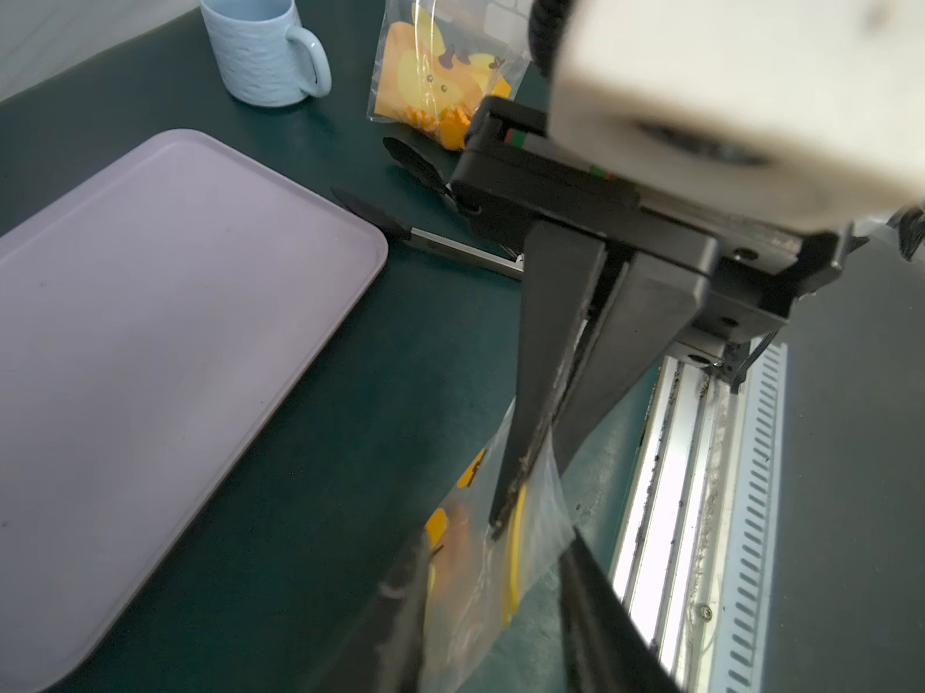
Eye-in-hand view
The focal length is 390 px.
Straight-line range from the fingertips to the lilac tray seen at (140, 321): thirty-eight centimetres.
